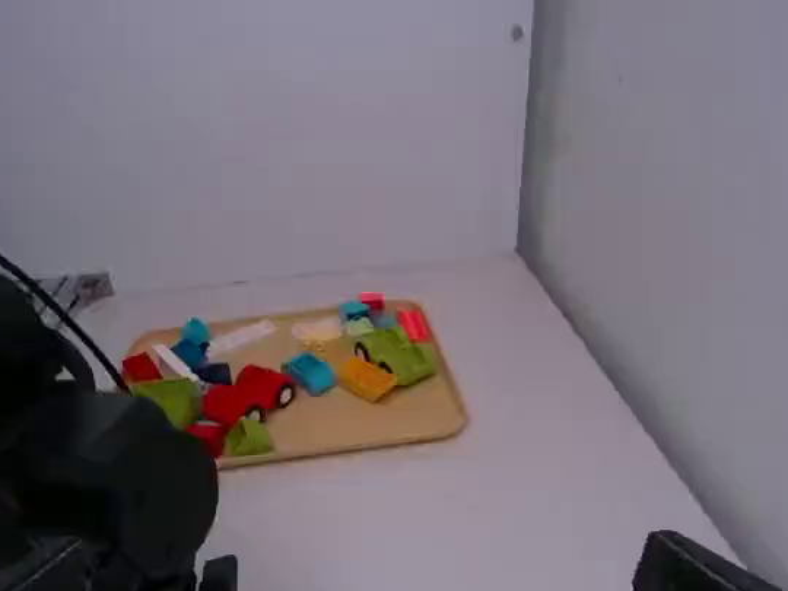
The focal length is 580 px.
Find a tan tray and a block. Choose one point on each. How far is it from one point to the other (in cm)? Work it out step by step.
Tan tray: pixel (337, 422), depth ~ 59.3 cm
Block: pixel (250, 438), depth ~ 54.4 cm
Difference across the image ~ 8.1 cm
Depth difference = 59.3 - 54.4 = 4.9 cm
Straight-line distance = sqrt(difference across the image**2 + depth difference**2) = sqrt(8.1**2 + 4.9**2) = 9.5 cm
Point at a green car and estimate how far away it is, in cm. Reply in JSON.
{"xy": [385, 349], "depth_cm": 65.4}
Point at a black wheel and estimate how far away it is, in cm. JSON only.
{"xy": [285, 397], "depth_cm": 61.6}
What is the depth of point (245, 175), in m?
0.796
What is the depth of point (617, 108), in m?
0.595
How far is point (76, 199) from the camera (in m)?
0.792
